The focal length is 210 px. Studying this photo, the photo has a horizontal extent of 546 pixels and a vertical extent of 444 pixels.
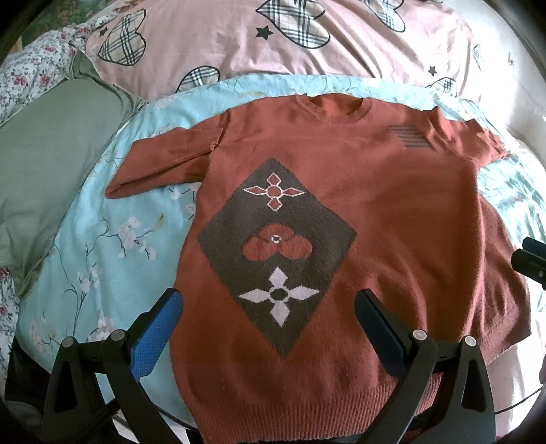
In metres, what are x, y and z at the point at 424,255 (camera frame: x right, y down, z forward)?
(0.172, 0.029, 0.186)

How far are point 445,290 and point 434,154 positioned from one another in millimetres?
265

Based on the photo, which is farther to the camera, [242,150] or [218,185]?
[242,150]

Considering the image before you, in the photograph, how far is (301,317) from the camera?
16.8cm

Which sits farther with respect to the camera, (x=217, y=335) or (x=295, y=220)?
(x=295, y=220)

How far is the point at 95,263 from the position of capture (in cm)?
22.1

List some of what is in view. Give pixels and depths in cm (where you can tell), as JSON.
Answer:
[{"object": "green pillow", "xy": [48, 171]}, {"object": "floral cloth", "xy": [38, 68]}, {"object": "rust-orange knit sweater", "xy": [392, 222], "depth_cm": 22.2}, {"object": "light blue floral sheet", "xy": [96, 246], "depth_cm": 23.8}]

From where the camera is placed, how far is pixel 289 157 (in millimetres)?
290

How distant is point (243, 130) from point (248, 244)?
0.224 meters

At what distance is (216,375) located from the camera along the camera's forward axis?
5.49 inches

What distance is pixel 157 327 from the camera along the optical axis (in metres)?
0.078

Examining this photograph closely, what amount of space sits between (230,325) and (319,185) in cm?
19.8

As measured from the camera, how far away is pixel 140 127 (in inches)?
16.13

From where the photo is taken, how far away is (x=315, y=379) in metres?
0.133

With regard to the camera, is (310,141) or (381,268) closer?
(381,268)

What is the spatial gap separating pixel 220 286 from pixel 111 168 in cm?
37.2

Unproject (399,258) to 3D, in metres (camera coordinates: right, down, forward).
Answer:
(0.138, 0.030, 0.190)

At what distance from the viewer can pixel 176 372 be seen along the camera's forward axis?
0.140 meters
